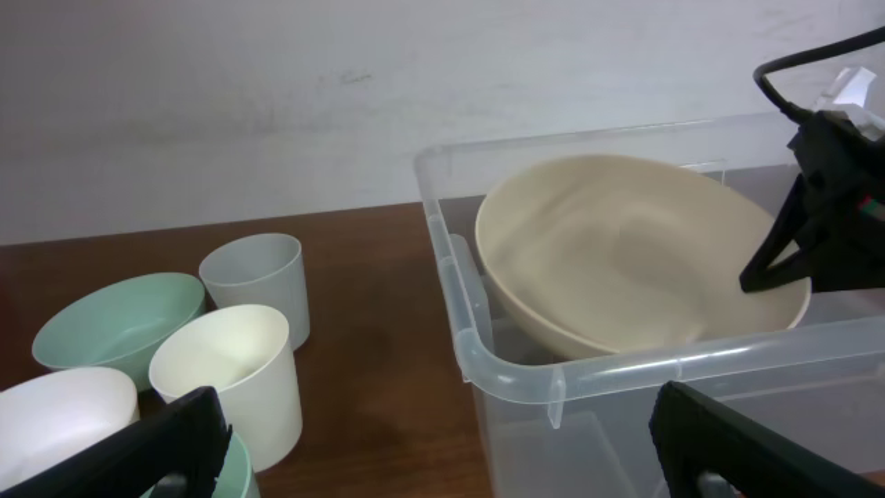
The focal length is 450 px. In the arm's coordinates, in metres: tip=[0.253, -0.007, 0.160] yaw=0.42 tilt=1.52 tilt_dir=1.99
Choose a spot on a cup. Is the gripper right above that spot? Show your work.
Cup: at (253, 263)
Going straight down, the gripper lands: below the image
Offset right in the image ~ -0.165 m
Offset up in the image ~ 0.253 m
Image right, in the arm's axes = (cos(yaw), sin(yaw)) = (cos(0.42), sin(0.42)) = (0.913, 0.408)
Image up, in the arm's axes = (-sin(yaw), cos(yaw)) = (-0.408, 0.913)
Move = offset right * image right + offset up * image up = -0.165 * (0.913, 0.408) + 0.253 * (-0.408, 0.913) = (-0.254, 0.164) m
Goal = tip + move = (0.253, -0.007) + (-0.254, 0.164) = (-0.001, 0.157) m
Length of the move = sqrt((-0.254)**2 + 0.164**2) = 0.302 m
Lined up (within 0.02 m)? 0.302 >= 0.02, so no
